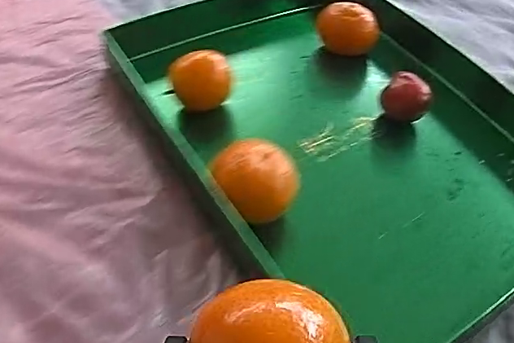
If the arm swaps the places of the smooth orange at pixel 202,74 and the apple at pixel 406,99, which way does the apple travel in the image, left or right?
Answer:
left
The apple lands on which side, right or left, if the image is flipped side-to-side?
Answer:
left
